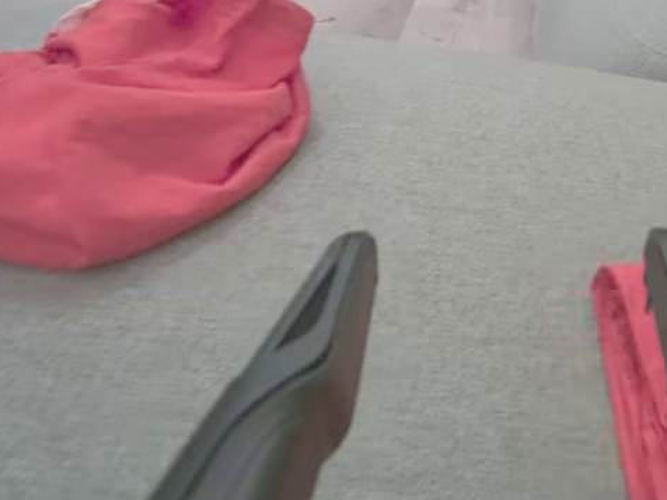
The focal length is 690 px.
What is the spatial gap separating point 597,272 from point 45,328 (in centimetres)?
18.3

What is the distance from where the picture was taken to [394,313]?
0.237m

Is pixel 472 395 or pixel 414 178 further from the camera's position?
pixel 414 178

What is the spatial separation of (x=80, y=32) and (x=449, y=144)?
0.156 m

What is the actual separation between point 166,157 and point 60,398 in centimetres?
9.1

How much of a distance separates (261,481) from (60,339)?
0.181 metres

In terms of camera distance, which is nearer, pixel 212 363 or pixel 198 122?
pixel 212 363

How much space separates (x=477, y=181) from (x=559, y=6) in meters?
0.671

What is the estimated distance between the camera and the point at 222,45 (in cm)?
30.3

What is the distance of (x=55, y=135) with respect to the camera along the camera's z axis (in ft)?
0.818

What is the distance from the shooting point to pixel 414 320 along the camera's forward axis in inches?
9.26

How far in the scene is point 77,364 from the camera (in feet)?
0.753

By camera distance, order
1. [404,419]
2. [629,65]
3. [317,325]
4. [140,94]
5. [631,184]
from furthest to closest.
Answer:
[629,65] → [631,184] → [140,94] → [404,419] → [317,325]

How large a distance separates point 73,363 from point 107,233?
4.3cm

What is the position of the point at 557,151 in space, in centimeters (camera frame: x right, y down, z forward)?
(10.7, -4.7, 31.8)

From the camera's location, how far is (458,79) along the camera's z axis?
0.392 meters

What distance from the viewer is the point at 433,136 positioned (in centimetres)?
32.6

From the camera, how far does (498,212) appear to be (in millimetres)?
278

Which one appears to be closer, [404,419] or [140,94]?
[404,419]

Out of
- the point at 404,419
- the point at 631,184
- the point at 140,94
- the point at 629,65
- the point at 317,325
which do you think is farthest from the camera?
the point at 629,65

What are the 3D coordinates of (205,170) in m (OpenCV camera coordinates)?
(-0.047, -0.031, 0.277)

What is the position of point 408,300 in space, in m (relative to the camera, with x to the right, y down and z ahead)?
(0.026, 0.018, 0.242)

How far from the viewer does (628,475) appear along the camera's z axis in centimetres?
18.8
